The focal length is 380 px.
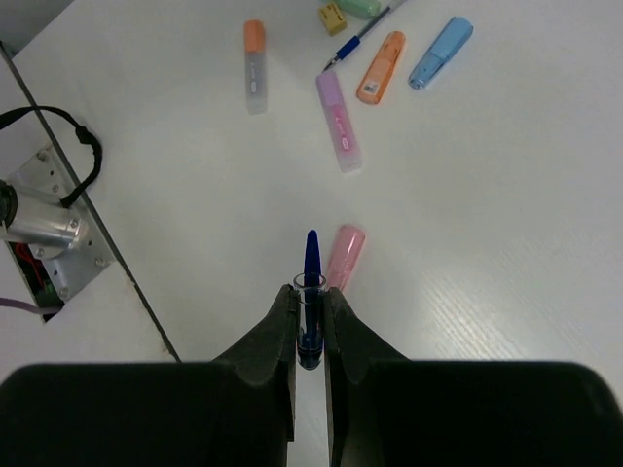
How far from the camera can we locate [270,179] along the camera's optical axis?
43.3 cm

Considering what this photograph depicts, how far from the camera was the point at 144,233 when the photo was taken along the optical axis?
1.514ft

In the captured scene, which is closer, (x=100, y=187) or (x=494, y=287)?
(x=494, y=287)

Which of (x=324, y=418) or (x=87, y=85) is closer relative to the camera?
(x=324, y=418)

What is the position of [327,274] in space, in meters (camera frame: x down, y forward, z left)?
(0.038, 0.392, -0.009)

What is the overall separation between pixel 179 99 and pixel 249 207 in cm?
17.6

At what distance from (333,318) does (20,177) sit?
0.578m

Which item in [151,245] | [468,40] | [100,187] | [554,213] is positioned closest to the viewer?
[554,213]

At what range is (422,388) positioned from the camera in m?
0.033

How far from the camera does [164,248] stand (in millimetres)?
452

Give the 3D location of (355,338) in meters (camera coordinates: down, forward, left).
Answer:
(0.024, 0.093, -0.009)

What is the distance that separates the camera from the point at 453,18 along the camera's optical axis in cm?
39.9

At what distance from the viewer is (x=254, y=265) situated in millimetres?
422

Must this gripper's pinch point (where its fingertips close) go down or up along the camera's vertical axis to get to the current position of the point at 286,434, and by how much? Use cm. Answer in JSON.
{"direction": "down", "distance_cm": 2.3}

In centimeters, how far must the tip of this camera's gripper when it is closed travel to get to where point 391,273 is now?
24.9

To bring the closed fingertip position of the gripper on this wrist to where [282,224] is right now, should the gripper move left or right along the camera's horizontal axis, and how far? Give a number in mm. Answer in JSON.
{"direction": "left", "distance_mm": 36}

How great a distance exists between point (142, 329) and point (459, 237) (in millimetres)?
364

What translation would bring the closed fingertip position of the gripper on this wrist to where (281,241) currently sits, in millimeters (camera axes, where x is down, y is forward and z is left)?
(-18, 269, 37)

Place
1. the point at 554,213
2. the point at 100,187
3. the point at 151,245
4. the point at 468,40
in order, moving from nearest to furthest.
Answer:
the point at 554,213, the point at 468,40, the point at 151,245, the point at 100,187

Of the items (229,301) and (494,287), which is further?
(229,301)

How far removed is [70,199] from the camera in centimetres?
47.3

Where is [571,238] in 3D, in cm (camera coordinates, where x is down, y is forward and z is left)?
(0.1, 35.2, -23.5)

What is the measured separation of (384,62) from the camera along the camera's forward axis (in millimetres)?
410

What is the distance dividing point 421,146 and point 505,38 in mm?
143

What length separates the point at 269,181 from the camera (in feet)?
1.419

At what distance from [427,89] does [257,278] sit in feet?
0.895

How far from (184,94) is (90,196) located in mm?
179
